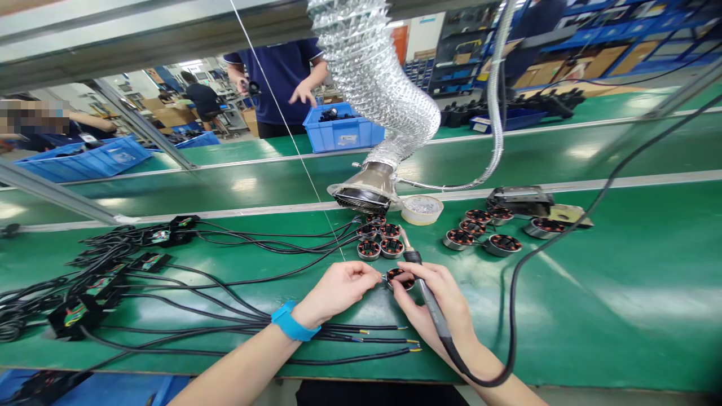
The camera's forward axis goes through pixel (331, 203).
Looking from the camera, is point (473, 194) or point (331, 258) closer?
point (331, 258)

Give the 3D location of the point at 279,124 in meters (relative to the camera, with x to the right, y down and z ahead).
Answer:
(-0.321, -0.644, 1.091)

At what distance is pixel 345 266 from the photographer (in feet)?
0.912

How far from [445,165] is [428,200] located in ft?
4.746

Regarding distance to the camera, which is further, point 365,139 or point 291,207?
point 365,139

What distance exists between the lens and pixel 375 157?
409 millimetres

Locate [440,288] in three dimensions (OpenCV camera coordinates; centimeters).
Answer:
(13.2, 13.7, 21.2)

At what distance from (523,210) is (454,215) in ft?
0.493

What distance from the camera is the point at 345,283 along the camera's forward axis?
251 millimetres

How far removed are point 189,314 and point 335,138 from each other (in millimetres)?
839

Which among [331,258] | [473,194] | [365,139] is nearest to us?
[331,258]

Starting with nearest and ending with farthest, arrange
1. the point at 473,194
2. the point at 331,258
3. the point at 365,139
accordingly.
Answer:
1. the point at 331,258
2. the point at 473,194
3. the point at 365,139

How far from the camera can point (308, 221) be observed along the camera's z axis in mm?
472

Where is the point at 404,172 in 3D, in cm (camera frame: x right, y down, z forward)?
(104.0, -57.3, 250.6)

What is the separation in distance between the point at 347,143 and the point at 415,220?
22.76 inches

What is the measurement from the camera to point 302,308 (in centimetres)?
23.4

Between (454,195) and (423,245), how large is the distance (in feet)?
0.693

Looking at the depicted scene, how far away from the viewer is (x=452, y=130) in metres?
0.836

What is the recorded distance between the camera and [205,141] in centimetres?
144.0

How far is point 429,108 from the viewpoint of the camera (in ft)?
0.968

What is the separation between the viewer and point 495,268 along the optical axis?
330 mm

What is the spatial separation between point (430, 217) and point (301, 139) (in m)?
1.049
